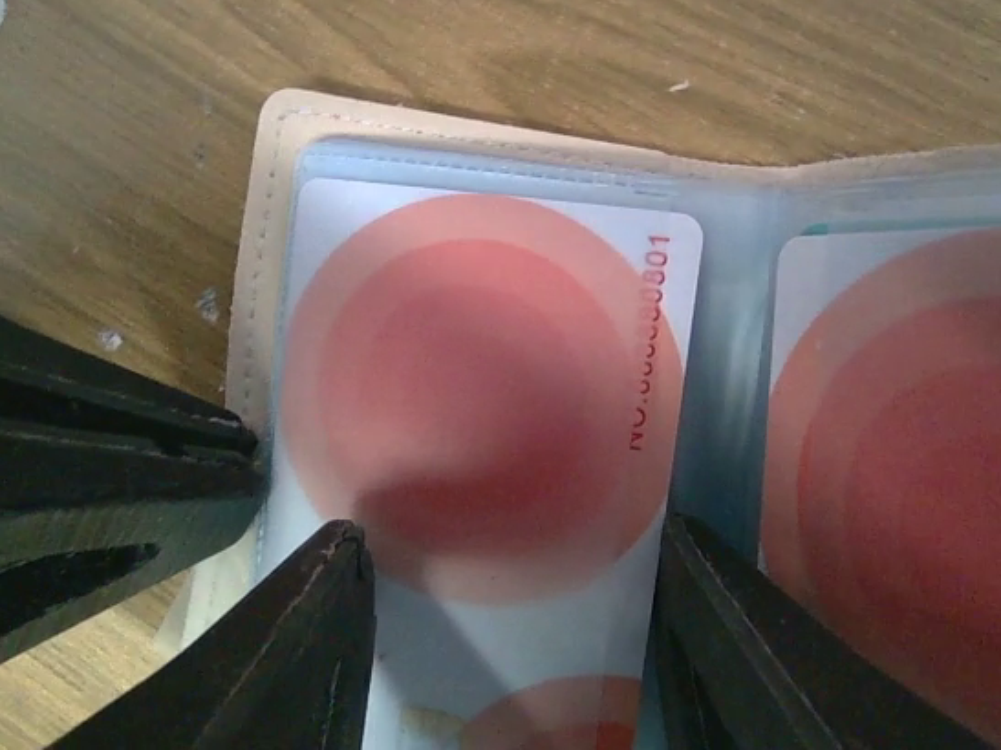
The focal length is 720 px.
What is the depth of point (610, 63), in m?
0.103
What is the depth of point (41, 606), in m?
0.084
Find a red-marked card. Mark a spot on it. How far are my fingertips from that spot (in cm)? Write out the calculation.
Where the fingertips would meet: at (511, 559), depth: about 9.6 cm
Red-marked card: at (487, 346), depth: about 9.4 cm
Ahead = object depth - fingertip depth = 9.4 - 9.6 = -0.2 cm
Right of the fingertips: about -0.3 cm
Down from the fingertips: about -2.9 cm
Straight-line distance = sqrt(ahead^2 + right^2 + down^2) = sqrt((-0.2)^2 + (-0.3)^2 + (-2.9)^2) = 2.9 cm
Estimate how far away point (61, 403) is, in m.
0.085
